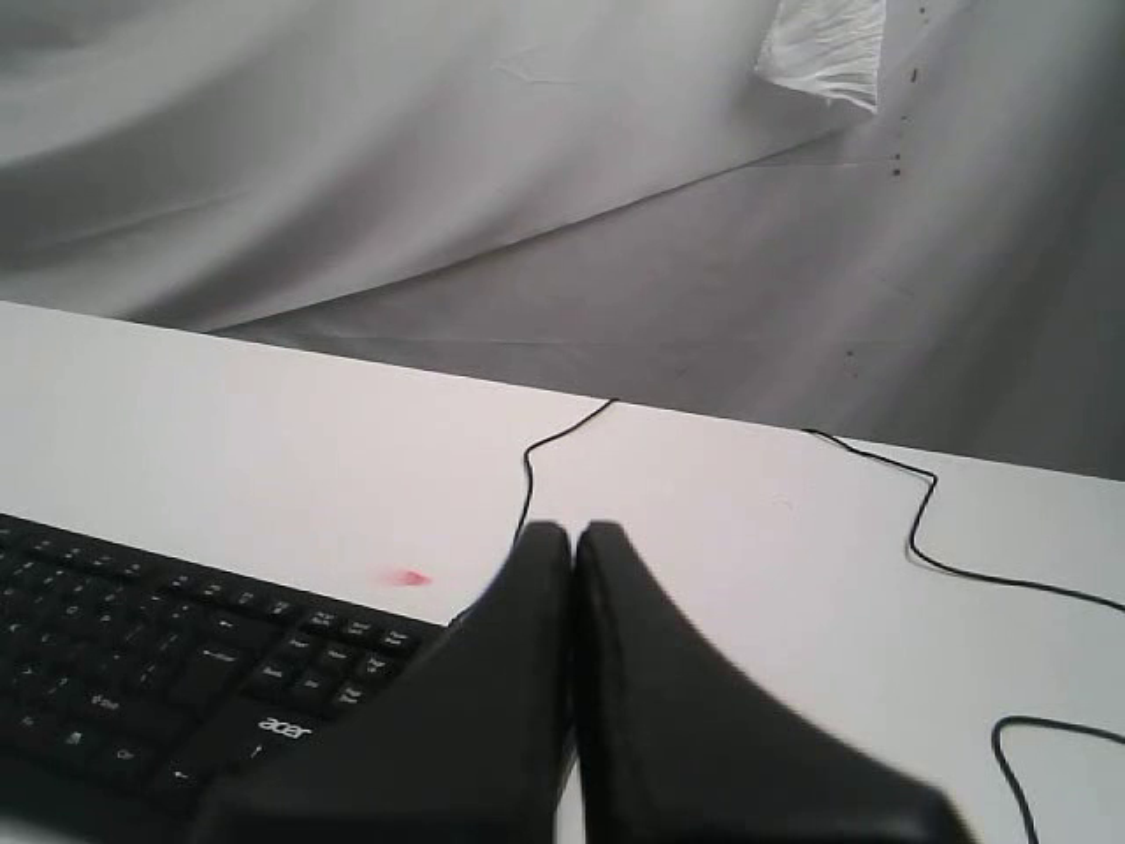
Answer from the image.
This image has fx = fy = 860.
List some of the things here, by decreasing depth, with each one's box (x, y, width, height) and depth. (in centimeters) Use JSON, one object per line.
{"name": "gray fabric sheet", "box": [0, 0, 863, 331], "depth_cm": 117.4}
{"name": "gray fabric sheet", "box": [225, 0, 900, 478], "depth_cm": 101.8}
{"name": "black keyboard", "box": [0, 515, 443, 325], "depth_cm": 36.9}

